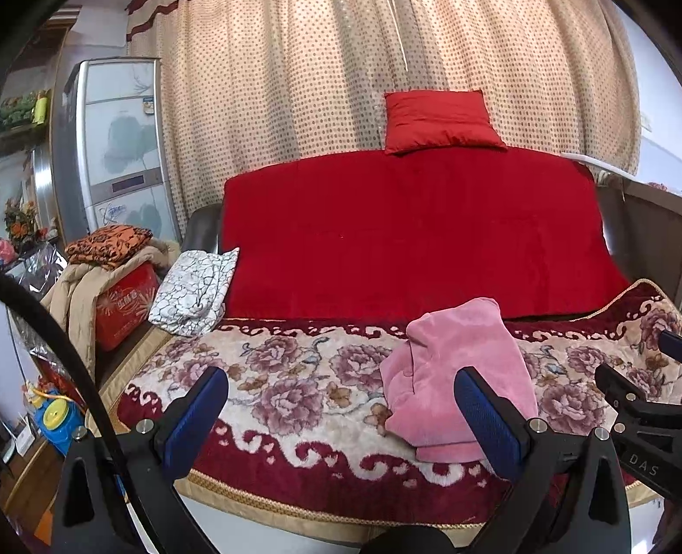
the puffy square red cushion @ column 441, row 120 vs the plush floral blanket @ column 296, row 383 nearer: the plush floral blanket
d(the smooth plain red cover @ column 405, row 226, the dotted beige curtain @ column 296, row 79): 0.778 m
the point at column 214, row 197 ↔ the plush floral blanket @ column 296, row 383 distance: 1.047 m
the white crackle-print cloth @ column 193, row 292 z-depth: 0.740 m
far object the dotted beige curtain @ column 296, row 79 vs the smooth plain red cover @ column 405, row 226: the dotted beige curtain
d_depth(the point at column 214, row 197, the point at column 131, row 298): 0.520 m
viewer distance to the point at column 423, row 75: 0.833 m
